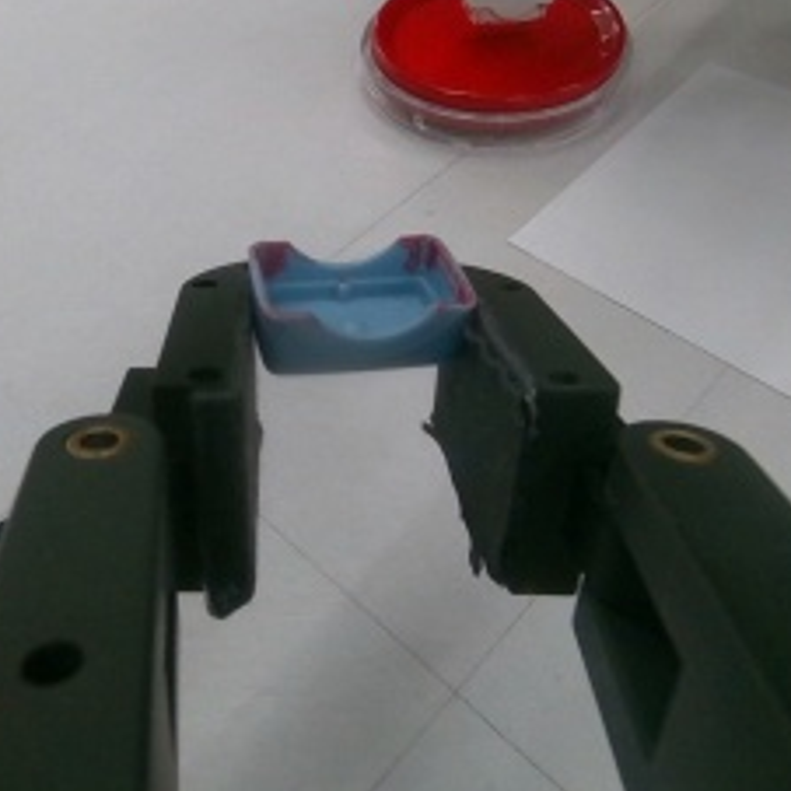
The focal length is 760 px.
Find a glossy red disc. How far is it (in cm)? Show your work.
Location: (491, 68)
Endpoints: (372, 49), (624, 49)
Size in pixels = 624 - 372 = 252 px
True size ≈ 7.3 cm
Depth = focal length · true size / size in pixels = 760 · 7.3 / 252 = 22.0 cm
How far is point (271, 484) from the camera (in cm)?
16.3
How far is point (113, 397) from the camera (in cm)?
18.0
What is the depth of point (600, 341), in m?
0.179
